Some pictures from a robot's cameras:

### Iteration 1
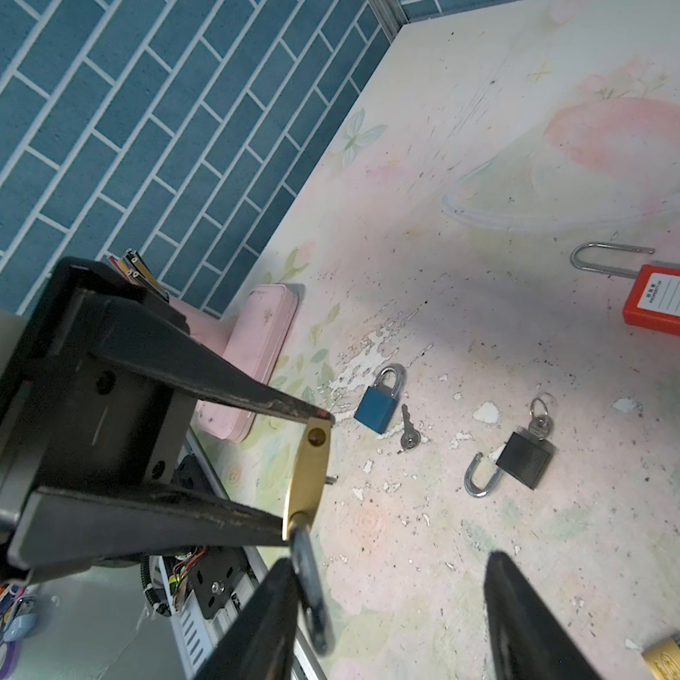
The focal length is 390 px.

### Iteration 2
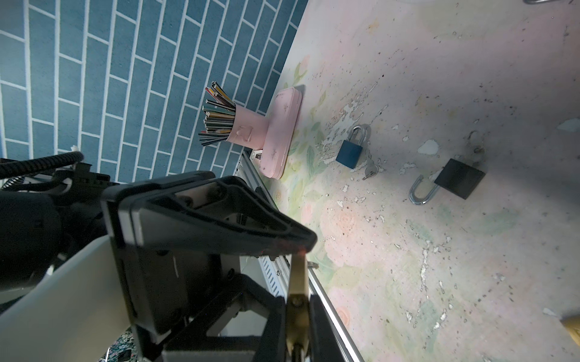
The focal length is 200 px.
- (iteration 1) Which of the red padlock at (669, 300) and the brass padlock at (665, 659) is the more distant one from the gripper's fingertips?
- the red padlock
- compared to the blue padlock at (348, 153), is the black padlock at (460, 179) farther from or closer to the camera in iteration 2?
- closer
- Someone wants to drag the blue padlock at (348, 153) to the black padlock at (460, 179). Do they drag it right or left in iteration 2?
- right
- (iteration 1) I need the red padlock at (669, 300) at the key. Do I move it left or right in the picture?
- left
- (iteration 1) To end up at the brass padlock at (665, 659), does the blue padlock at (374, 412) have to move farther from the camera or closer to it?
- closer
